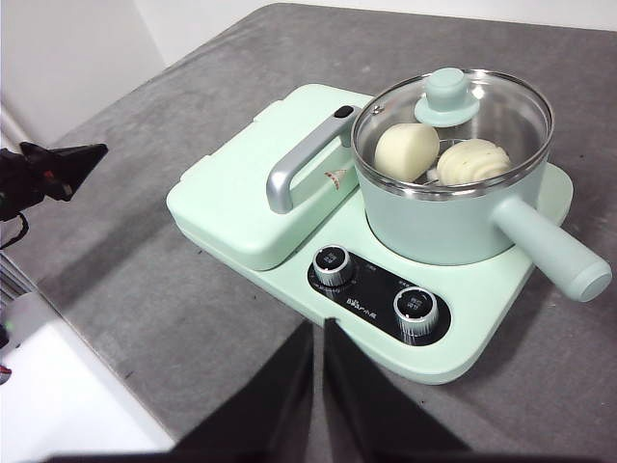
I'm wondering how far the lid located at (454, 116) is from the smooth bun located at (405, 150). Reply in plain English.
Around 5.7 cm.
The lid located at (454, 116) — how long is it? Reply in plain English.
Looks like 15.5 cm.
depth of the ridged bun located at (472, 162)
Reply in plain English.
35.5 cm from the camera.
